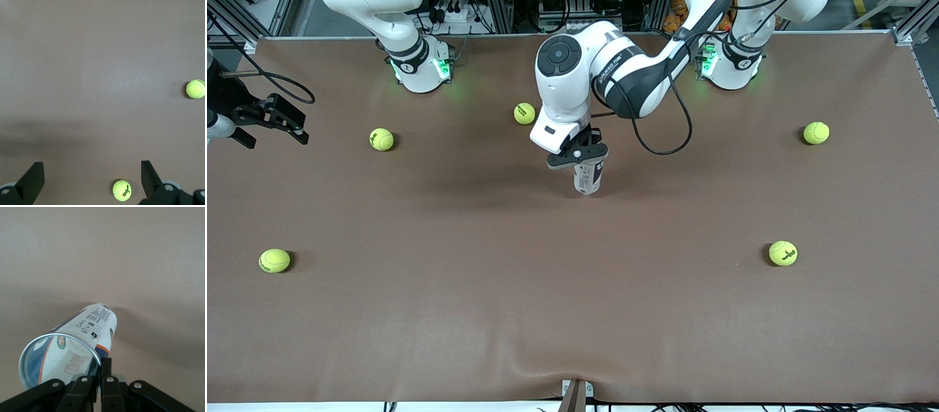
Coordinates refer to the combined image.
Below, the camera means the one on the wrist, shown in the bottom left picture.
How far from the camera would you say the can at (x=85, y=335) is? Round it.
That's 18 centimeters.
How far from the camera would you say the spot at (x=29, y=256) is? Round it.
That's 38 centimeters.
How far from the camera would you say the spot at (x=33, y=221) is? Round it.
That's 37 centimeters.
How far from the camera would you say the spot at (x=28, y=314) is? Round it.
That's 41 centimeters.
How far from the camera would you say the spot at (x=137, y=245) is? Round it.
That's 35 centimeters.
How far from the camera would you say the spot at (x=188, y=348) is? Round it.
That's 38 centimeters.
